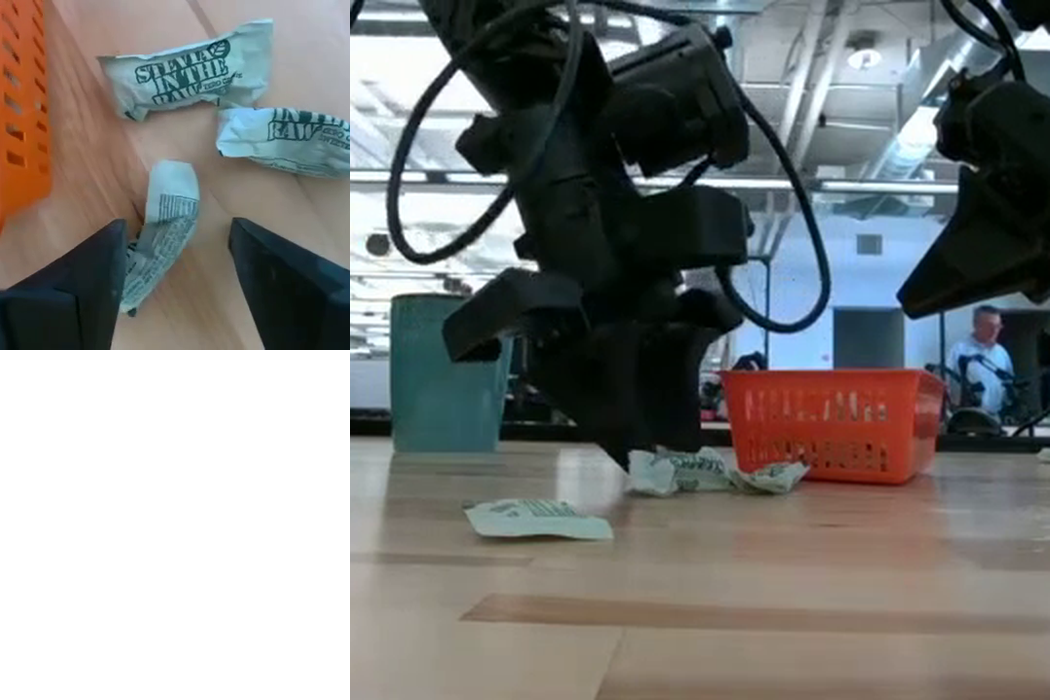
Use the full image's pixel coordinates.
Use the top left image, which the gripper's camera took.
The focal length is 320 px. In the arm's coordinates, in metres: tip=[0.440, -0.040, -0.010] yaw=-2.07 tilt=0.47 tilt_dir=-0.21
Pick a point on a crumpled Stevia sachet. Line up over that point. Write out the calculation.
Crumpled Stevia sachet: pixel (163, 226)
Where the gripper would land: (183, 233)
Gap right in the image: about -0.005 m
Gap up in the image: about 0.003 m
Image right, in the arm's axes = (cos(yaw), sin(yaw)) = (cos(-2.07), sin(-2.07)) = (-0.479, -0.878)
Image up, in the arm's axes = (-sin(yaw), cos(yaw)) = (0.878, -0.479)
Move = gap right * image right + gap up * image up = -0.005 * (-0.479, -0.878) + 0.003 * (0.878, -0.479) = (0.005, 0.003) m
Goal = tip + move = (0.440, -0.040) + (0.005, 0.003) = (0.445, -0.037) m
Length of the move = sqrt(0.005^2 + 0.003^2) = 0.006 m
Lined up already (within 0.02 m)? 0.006 < 0.02, so yes
